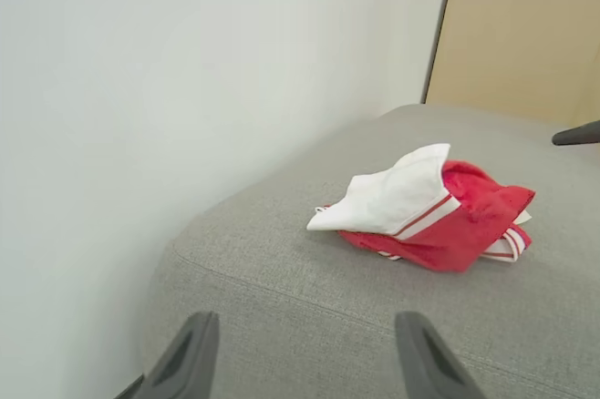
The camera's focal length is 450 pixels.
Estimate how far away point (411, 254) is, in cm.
40.0
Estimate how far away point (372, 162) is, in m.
0.648
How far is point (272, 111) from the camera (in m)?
0.776
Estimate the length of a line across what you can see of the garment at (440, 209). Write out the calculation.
Real span ≈ 17.5 cm
Edge pixels: (352, 178), (529, 241)
Span in the image = √((529 − 352)² + (241 − 178)²) = 188 px
